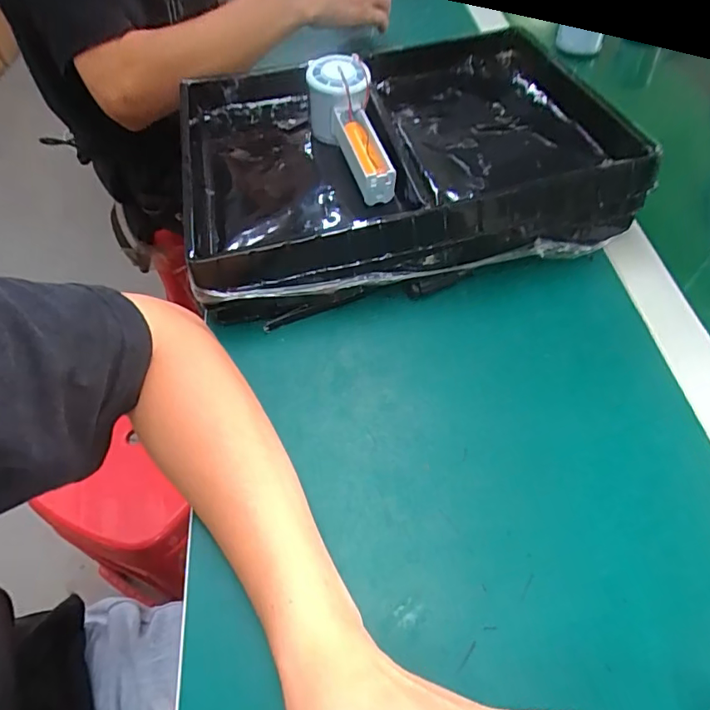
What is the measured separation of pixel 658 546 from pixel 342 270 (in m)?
0.279

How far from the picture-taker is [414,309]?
42.3 centimetres

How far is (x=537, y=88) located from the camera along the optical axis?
53.1cm

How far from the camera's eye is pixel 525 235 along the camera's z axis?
1.389 ft

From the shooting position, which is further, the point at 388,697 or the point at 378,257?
the point at 378,257

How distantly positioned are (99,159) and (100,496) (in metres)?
0.541

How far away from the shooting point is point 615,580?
0.300 metres

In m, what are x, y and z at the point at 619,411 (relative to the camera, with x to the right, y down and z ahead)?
(0.187, 0.040, 0.363)

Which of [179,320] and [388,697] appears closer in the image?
[388,697]

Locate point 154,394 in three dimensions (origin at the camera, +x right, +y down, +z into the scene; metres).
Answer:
(-0.118, 0.023, 0.303)

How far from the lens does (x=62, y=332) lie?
0.876 feet

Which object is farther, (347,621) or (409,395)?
(409,395)

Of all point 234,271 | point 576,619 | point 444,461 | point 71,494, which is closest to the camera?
point 576,619

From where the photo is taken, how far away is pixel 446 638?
0.946 feet

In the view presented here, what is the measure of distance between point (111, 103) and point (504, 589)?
612 millimetres

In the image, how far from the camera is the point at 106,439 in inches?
12.84

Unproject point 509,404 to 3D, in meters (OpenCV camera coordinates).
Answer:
(0.112, 0.036, 0.374)

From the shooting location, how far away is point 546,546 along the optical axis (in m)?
0.313

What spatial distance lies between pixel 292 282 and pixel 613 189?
0.269m

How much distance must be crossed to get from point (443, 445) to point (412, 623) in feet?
0.373

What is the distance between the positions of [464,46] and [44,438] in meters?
0.561

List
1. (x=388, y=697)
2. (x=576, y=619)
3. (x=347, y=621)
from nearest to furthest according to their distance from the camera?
(x=388, y=697)
(x=347, y=621)
(x=576, y=619)

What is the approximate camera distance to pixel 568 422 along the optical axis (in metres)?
0.361
